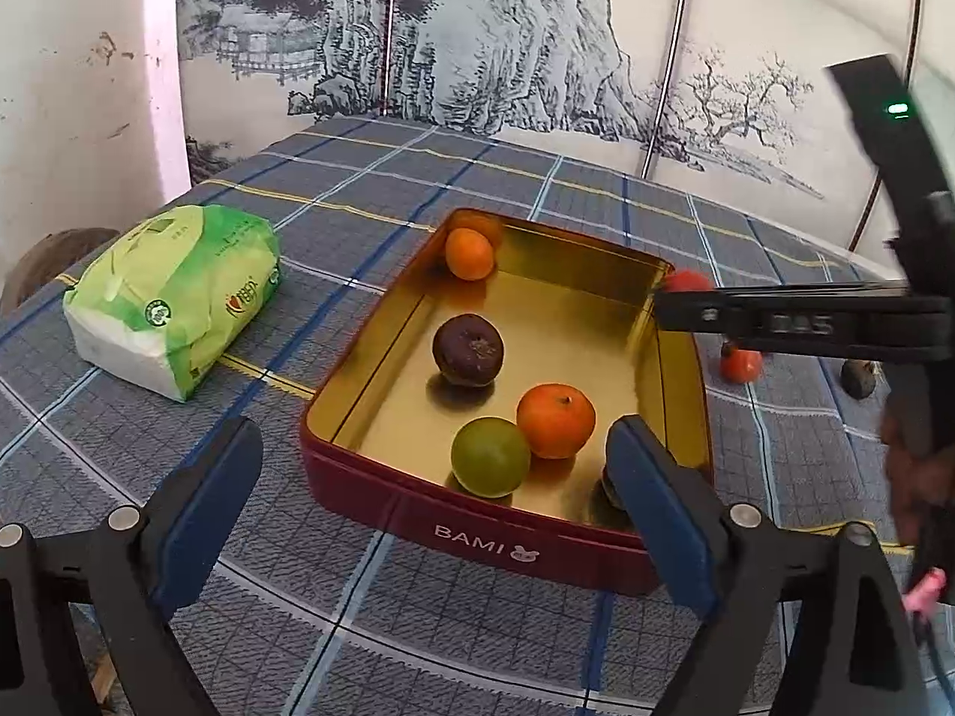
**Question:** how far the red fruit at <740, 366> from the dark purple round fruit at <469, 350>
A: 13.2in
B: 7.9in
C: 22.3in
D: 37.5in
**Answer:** B

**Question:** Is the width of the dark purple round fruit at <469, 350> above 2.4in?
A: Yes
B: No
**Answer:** B

